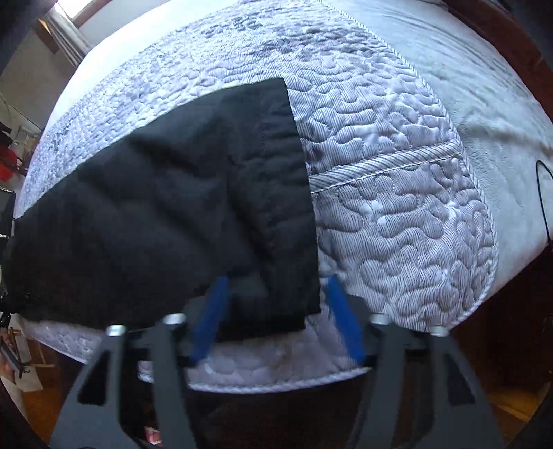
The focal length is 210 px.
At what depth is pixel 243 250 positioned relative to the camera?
0.133 metres

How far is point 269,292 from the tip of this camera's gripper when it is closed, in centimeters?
1.1

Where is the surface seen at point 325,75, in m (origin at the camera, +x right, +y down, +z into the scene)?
(0.056, -0.179, 0.200)

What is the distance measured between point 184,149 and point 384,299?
189 millimetres

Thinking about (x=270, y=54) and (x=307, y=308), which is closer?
(x=307, y=308)

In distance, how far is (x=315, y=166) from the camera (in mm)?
180

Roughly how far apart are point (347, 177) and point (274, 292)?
0.113 m

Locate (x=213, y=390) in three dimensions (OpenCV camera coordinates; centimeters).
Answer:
(-5.9, 15.1, 14.7)

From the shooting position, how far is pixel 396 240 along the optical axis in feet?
0.510

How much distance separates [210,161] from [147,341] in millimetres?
121

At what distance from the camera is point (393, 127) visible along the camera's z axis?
6.77 inches

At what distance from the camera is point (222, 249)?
133mm

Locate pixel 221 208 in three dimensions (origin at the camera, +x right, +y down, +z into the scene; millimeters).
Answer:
(-38, -12, 138)

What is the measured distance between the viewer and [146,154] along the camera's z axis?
0.454 ft

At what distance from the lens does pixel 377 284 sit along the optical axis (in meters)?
0.150

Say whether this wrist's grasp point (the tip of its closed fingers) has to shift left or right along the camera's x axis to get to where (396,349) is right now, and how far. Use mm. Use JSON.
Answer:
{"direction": "right", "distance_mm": 38}

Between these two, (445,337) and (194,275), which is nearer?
(445,337)

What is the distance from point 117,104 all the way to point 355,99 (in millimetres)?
427

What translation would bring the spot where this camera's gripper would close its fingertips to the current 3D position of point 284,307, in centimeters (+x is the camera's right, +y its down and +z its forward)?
(0.3, 1.7, 0.5)

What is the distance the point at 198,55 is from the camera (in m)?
0.267

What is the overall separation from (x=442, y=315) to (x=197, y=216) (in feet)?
0.686

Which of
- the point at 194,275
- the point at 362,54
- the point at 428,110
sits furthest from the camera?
the point at 362,54

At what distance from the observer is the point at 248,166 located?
0.138m

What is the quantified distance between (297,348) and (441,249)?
14.8cm

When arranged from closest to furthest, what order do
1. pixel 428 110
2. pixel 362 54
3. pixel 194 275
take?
1. pixel 194 275
2. pixel 428 110
3. pixel 362 54

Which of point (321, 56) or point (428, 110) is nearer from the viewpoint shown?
point (428, 110)

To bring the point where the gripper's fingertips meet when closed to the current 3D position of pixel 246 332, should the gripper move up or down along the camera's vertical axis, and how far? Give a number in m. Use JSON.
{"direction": "down", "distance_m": 0.041}
